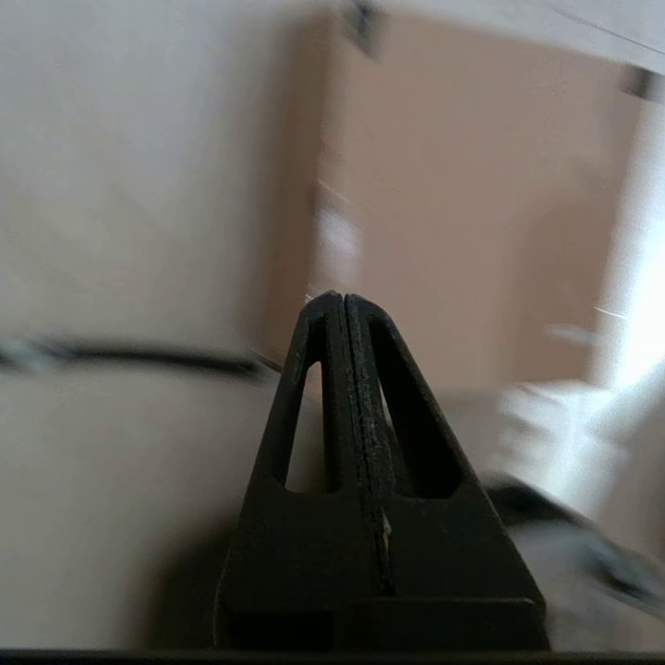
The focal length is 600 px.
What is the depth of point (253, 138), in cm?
56.2
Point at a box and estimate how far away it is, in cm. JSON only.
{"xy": [460, 137], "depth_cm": 51.2}
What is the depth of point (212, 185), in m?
0.56
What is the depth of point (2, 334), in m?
0.54
